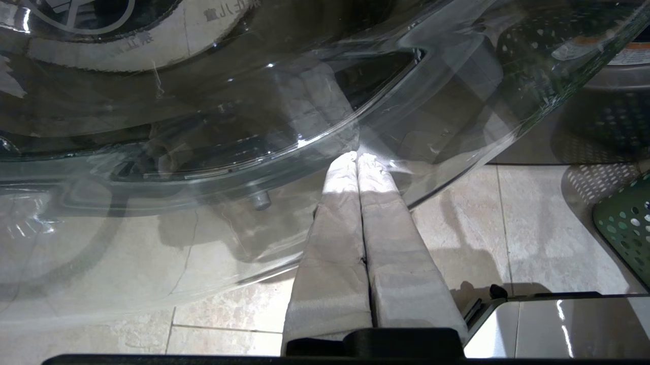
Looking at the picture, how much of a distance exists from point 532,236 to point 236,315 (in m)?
0.65

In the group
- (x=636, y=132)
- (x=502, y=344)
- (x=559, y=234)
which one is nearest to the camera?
(x=502, y=344)

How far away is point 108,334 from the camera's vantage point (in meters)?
0.64

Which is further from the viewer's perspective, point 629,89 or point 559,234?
point 559,234

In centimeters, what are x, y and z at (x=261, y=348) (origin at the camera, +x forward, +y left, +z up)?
(63.7, 12.2, -31.7)

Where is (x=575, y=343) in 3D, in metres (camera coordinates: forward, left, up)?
(0.411, -0.316, -0.201)

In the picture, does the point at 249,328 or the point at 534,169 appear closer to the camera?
the point at 249,328

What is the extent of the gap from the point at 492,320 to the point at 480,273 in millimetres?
289

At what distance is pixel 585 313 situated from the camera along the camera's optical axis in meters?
0.42

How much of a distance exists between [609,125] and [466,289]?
1.319 feet

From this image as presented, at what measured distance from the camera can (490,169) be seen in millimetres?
772

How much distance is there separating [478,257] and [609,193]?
356 mm

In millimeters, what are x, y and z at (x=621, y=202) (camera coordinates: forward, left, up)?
(642, -585, -34)

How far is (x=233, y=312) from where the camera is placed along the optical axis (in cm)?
65.9

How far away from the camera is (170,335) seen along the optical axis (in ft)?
2.11

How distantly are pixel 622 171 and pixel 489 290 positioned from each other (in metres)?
0.45

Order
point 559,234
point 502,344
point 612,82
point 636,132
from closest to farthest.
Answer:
point 502,344 → point 612,82 → point 636,132 → point 559,234

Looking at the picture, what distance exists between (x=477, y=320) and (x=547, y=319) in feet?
0.29

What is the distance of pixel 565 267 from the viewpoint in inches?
27.13

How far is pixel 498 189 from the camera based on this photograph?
2.481ft

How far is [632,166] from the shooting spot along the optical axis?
76.9 cm

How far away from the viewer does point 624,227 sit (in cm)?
64.2
